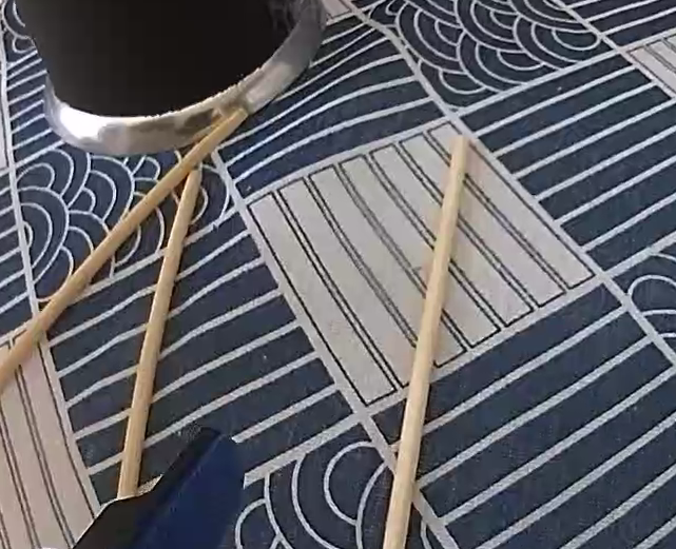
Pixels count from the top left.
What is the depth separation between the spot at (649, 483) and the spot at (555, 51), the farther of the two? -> 8.5 cm
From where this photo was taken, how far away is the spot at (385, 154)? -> 20.0 cm
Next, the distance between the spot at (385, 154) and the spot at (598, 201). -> 6.7 cm
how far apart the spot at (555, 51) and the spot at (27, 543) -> 23.5 cm
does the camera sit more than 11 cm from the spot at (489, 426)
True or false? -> true
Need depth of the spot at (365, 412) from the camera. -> 15.7 cm
